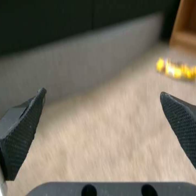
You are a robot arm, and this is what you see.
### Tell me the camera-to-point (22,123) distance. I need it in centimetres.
8.5 centimetres.

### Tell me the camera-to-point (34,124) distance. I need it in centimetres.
9.9 centimetres.

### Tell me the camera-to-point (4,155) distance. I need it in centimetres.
7.0 centimetres.

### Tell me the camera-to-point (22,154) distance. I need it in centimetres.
8.7 centimetres.

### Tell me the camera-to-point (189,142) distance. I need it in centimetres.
8.9 centimetres.

